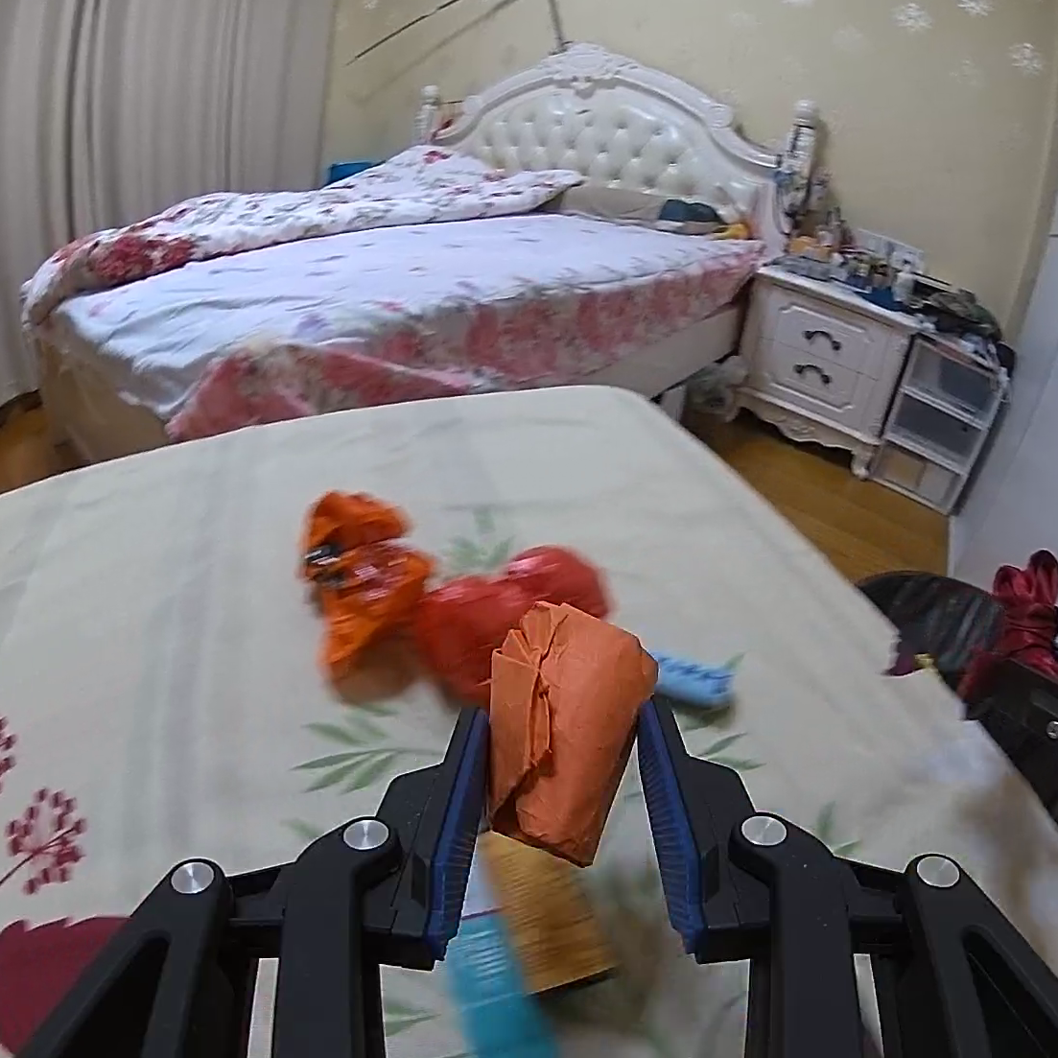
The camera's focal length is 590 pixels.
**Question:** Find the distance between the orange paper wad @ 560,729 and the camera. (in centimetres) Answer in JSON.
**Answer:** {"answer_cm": 11.4}

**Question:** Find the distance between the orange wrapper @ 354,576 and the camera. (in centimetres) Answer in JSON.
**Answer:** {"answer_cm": 22.0}

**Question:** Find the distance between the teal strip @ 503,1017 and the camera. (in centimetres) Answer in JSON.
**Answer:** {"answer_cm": 12.5}

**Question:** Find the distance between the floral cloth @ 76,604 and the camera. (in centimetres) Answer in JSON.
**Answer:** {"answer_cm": 22.3}

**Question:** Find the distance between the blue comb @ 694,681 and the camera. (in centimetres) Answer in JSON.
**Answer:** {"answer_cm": 21.8}

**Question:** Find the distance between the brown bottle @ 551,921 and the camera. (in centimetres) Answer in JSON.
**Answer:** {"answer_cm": 13.5}

